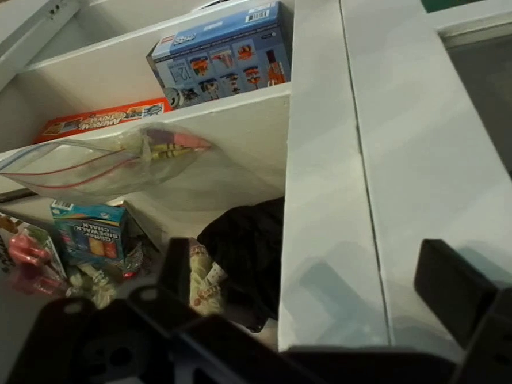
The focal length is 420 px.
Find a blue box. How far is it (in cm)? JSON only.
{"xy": [217, 61], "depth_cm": 61.2}
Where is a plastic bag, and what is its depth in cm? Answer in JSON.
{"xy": [76, 171], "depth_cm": 36.3}
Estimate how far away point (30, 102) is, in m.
0.775
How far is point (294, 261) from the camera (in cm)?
21.3
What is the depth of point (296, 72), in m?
0.349
